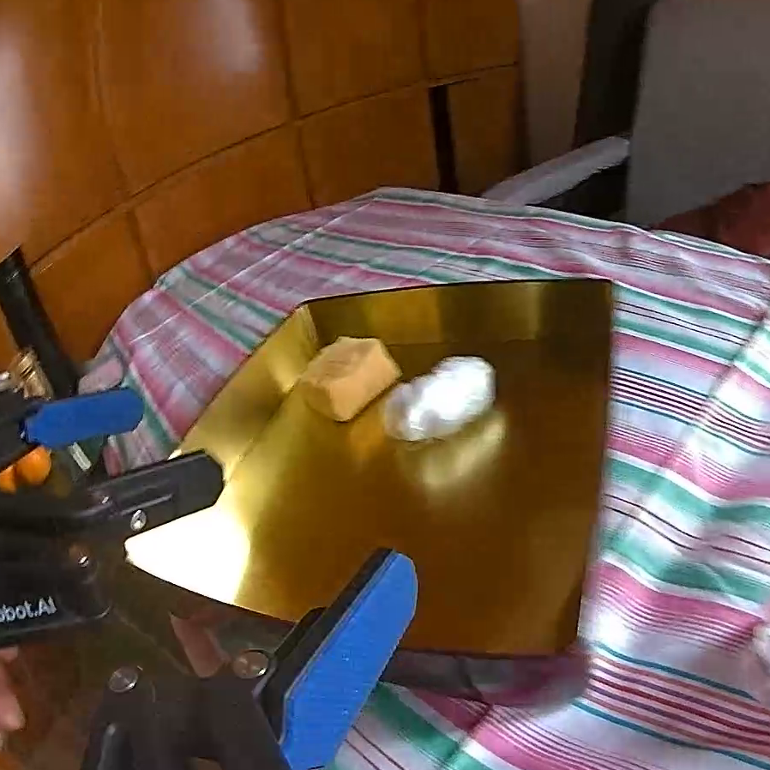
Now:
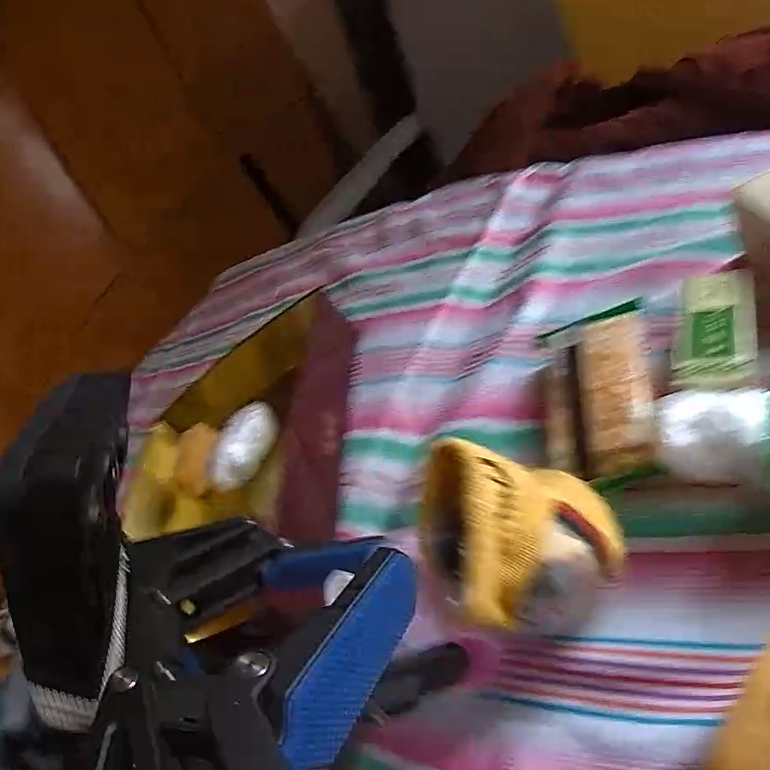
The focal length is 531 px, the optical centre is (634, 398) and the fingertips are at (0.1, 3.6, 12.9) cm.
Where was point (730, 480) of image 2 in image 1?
out of view
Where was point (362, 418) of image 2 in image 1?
[637, 444]
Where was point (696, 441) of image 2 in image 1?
out of view
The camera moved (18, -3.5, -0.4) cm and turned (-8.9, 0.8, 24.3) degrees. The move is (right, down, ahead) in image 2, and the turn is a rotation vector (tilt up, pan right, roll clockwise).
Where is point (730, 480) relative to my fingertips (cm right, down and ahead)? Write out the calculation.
Same point in image 1: out of view, so can't triangulate
Estimated depth ≈ 19.6 cm
Right of the camera = (x − centre x) × depth / focal length = (730 − 634) × 19.6 / 531 = 3.5 cm
Down from the camera = (y − centre y) × depth / focal length = (480 − 398) × 19.6 / 531 = 3.0 cm
Offset = (right, down, depth) − fingertips = (3.5, 3.0, 19.6) − (0.1, 3.6, 12.9) = (3.4, -0.6, 6.7) cm
Is that point where the fingertips would close? no
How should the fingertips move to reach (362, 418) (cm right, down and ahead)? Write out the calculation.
Same point in image 1: (637, 444)
Lens distortion: too large to triangulate
Estimated depth ≈ 32.3 cm
Right of the camera ≈ -18.3 cm
Down from the camera ≈ 1.3 cm
Offset = (right, down, depth) − fingertips = (-18.3, 1.3, 32.3) − (0.1, 3.6, 12.9) = (-18.4, -2.3, 19.4) cm
Is that point where the fingertips would close? no
